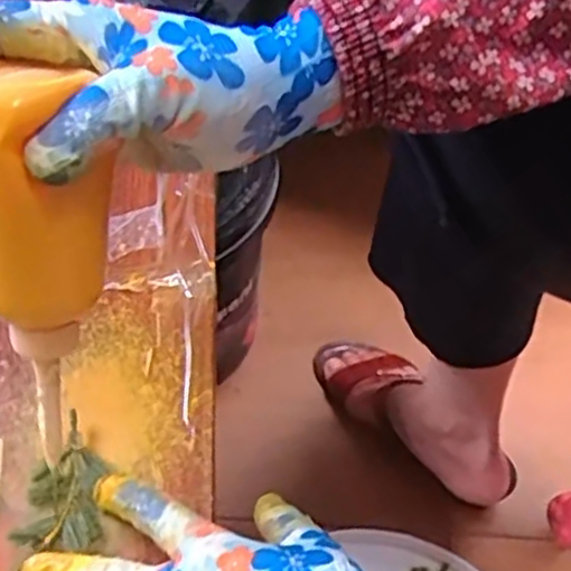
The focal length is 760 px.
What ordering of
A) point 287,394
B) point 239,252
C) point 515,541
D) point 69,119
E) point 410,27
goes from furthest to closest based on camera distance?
point 287,394
point 515,541
point 239,252
point 410,27
point 69,119

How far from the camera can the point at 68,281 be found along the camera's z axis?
1.000ft

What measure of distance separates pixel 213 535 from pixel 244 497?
42.3cm

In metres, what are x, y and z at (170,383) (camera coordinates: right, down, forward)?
(-0.067, 0.057, 0.441)

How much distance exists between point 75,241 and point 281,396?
563mm

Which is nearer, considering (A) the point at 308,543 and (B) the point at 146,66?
(B) the point at 146,66

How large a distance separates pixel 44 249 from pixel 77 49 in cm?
7.9

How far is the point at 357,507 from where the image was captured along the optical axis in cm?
77.4

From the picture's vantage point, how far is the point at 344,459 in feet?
2.67

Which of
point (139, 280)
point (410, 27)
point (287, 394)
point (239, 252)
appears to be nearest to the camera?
point (410, 27)

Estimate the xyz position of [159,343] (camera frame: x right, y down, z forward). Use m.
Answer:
(-0.077, 0.035, 0.457)

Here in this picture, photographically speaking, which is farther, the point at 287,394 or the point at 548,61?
the point at 287,394

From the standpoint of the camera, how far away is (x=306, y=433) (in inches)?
32.35

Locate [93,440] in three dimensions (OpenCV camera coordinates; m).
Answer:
(-0.107, 0.086, 0.417)

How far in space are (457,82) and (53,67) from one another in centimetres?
16.7

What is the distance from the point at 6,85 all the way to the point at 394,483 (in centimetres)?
63.6

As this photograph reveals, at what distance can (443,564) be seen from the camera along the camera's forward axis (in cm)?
69.0

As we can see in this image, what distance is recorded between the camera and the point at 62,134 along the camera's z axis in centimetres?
26.7

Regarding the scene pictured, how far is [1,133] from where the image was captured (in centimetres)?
25.8

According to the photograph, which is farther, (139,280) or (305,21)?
(139,280)

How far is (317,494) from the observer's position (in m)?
0.78

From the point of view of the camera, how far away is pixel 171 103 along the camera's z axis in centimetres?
28.0

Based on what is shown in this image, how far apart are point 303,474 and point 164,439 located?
15.80 inches
